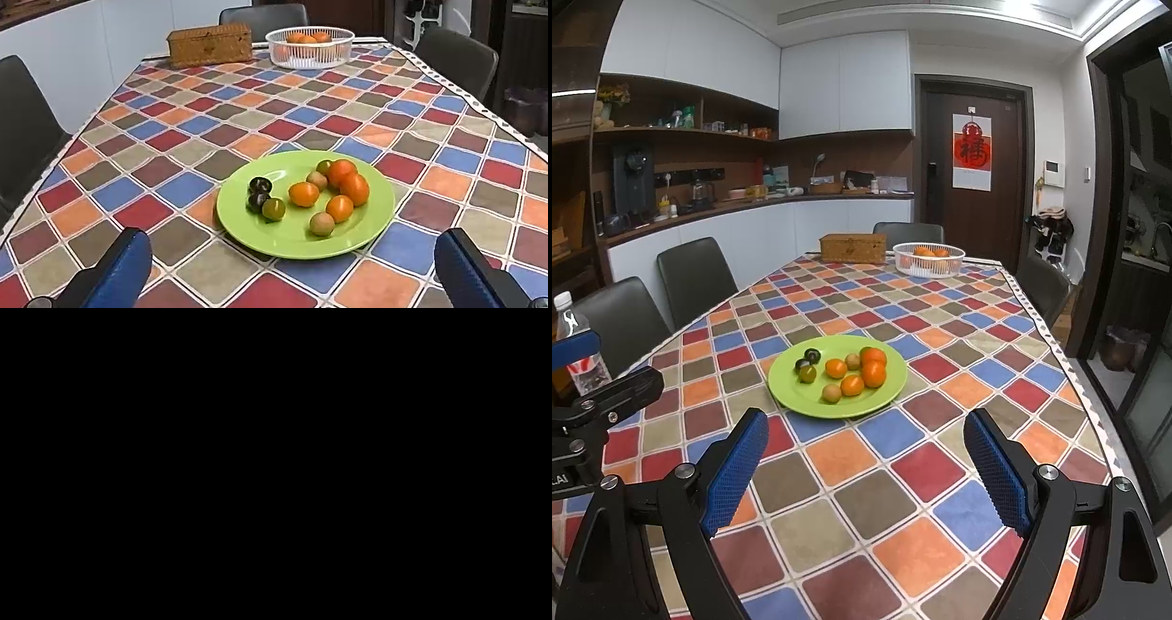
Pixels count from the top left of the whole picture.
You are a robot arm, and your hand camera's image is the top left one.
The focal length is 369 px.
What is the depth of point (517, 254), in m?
0.354
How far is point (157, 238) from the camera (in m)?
0.416
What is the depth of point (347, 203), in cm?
42.5
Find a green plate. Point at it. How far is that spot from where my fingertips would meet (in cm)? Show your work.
Where the fingertips would meet: at (292, 224), depth ≈ 13.1 cm
Green plate: at (285, 237), depth ≈ 40.8 cm
Ahead = object depth − fingertip depth = 40.8 − 13.1 = 27.7 cm
Right of the fingertips ≈ -0.9 cm
Down from the fingertips ≈ 9.0 cm
Distance = √(ahead² + right² + down²) = √(27.7² + (-0.9)² + 9.0²) = 29.1 cm
